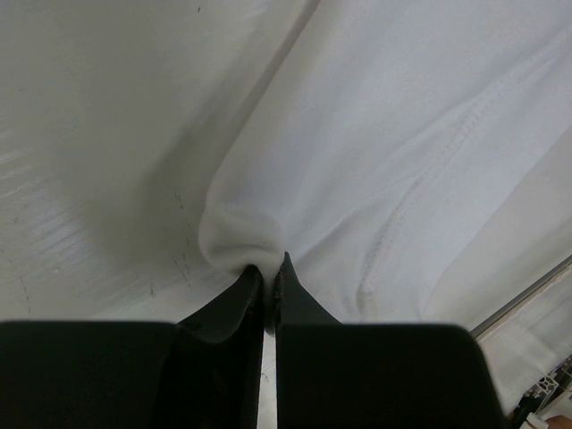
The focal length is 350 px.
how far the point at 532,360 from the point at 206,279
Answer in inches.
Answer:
Best guess: 26.1 in.
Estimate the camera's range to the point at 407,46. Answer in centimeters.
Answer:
It's roughly 13.3 cm from the lens.
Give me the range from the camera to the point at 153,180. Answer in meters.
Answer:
The point at 153,180 sits about 0.115 m away.
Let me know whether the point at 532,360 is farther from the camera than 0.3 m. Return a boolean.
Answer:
true
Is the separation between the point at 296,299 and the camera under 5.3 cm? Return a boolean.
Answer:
false
